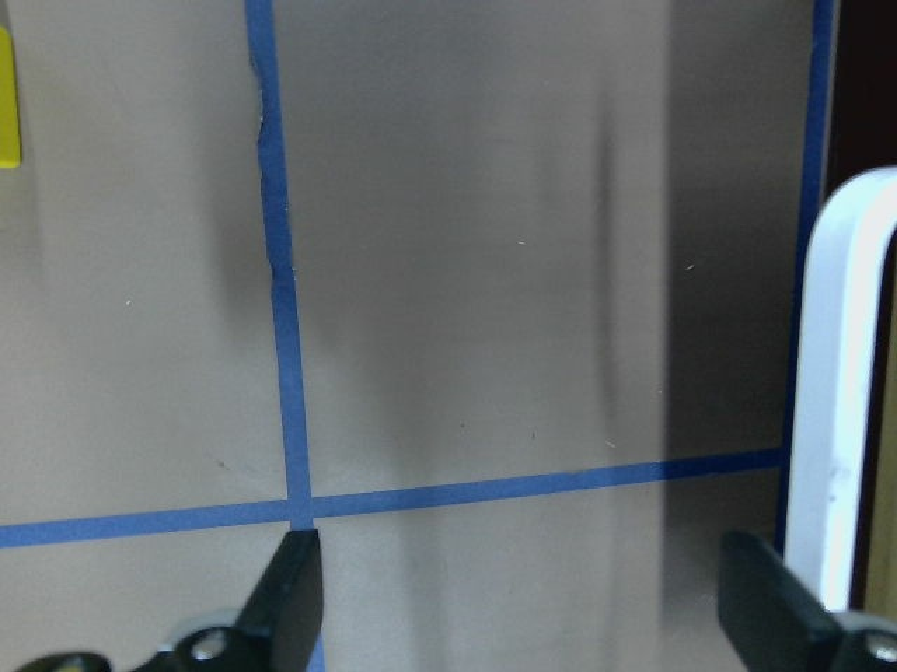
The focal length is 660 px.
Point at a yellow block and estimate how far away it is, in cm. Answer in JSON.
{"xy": [10, 147], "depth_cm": 23.8}
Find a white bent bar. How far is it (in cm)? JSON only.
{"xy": [858, 220], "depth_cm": 12.7}
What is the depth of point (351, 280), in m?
0.28
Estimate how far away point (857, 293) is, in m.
0.13
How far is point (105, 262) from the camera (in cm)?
25.9
